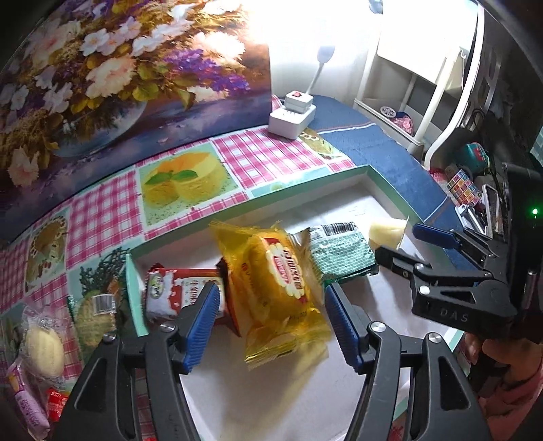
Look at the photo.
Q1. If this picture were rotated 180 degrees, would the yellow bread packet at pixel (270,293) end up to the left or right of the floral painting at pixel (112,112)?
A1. left

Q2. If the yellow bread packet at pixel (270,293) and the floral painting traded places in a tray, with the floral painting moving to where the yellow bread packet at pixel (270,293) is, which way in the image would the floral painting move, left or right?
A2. right

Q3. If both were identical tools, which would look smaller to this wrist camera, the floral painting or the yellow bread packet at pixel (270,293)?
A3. the floral painting

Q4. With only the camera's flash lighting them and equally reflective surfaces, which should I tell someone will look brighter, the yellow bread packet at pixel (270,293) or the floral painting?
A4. the yellow bread packet

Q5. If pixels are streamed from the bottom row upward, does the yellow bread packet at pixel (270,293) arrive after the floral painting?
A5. no

